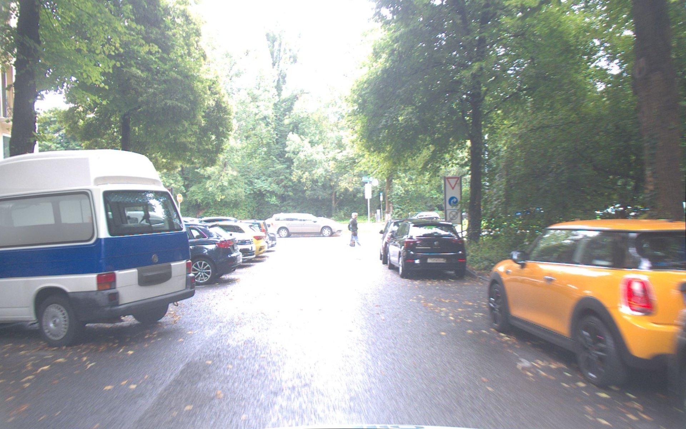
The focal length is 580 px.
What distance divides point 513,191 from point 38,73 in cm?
1205

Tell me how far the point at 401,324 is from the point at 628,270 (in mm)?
3697

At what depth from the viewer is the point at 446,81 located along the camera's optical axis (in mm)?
20032

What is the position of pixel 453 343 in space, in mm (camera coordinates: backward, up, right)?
(-6806, -1491, 1241)

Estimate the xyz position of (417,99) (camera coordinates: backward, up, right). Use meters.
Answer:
(-22.10, 4.08, 2.63)

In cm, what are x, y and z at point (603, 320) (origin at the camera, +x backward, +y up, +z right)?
(-509, -92, 225)

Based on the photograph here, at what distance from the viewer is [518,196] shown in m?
17.7

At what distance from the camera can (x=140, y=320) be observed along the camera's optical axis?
27.6 ft

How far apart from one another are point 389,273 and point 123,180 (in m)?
9.62

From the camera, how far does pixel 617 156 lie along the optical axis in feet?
50.2

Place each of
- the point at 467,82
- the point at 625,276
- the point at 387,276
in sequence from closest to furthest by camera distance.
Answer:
the point at 625,276
the point at 387,276
the point at 467,82

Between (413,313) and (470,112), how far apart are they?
15.0 m

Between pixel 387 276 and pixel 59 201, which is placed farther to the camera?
pixel 387 276

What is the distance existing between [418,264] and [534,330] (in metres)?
7.83

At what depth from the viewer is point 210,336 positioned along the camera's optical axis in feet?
23.7

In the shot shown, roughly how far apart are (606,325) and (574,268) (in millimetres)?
839

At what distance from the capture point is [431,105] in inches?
799

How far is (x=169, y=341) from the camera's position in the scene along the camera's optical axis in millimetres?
7159

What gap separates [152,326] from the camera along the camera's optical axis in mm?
8096

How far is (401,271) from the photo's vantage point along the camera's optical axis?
16.1m

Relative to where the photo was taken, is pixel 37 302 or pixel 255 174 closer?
pixel 37 302

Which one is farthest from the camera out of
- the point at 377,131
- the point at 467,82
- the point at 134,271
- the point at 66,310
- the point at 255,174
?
the point at 255,174

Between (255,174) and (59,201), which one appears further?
(255,174)
